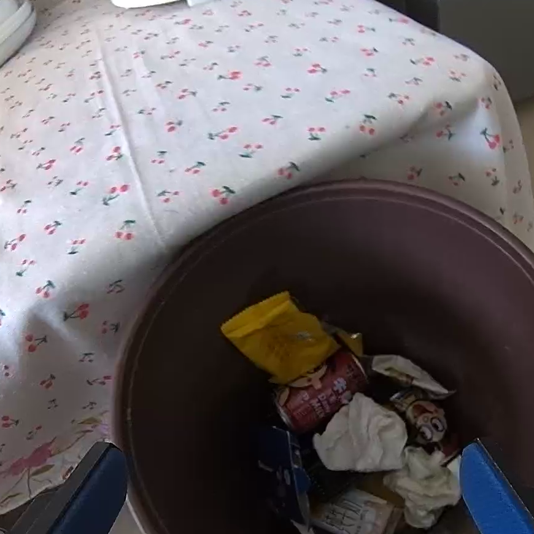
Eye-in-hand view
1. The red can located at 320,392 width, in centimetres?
4.5 cm
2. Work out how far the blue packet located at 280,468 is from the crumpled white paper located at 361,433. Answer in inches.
3.3 in
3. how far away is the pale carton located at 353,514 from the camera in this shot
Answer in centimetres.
38.2 cm
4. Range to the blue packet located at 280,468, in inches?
15.1 in
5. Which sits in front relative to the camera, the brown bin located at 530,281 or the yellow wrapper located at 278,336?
the brown bin
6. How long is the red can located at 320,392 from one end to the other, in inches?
3.6 in
